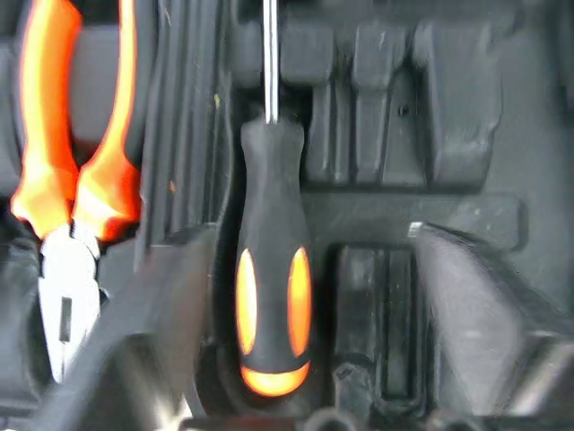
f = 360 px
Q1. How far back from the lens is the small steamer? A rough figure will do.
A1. No small steamer in view.

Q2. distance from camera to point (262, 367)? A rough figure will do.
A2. 10cm.

